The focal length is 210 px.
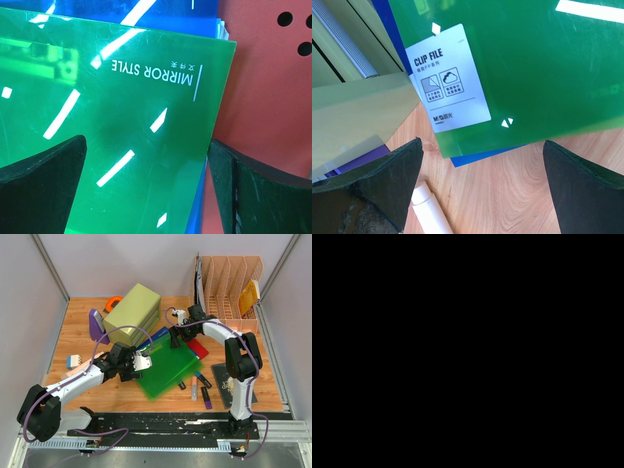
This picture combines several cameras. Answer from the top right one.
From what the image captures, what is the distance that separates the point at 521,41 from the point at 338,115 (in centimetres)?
13.6

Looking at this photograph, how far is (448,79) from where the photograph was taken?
0.523 ft

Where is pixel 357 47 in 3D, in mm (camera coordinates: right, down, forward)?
(-91, -58, 183)

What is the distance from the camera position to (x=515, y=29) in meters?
0.133

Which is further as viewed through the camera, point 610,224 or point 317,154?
point 317,154

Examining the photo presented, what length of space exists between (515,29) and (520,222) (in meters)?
0.206

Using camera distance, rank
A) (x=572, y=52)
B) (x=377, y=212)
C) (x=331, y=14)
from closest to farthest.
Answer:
(x=377, y=212) → (x=572, y=52) → (x=331, y=14)

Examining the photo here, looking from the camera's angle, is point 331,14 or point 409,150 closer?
point 409,150

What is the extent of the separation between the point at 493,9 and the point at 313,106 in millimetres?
126

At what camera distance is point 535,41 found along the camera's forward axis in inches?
5.12

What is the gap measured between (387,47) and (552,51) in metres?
0.159

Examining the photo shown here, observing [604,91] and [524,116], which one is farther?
[524,116]

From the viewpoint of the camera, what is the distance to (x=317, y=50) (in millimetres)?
169

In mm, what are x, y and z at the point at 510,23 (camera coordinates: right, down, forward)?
(27, -59, 133)

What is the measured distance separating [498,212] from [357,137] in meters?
0.176

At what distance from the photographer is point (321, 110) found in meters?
0.138

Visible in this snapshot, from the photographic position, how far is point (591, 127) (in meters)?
0.134

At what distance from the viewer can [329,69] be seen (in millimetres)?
165

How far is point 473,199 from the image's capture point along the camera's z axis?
26.1 cm

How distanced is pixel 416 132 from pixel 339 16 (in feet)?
0.471

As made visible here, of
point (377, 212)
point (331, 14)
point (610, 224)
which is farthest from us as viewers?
point (331, 14)

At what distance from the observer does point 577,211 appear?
92 millimetres

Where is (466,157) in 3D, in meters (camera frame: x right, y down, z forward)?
(-0.001, 0.036, 0.186)
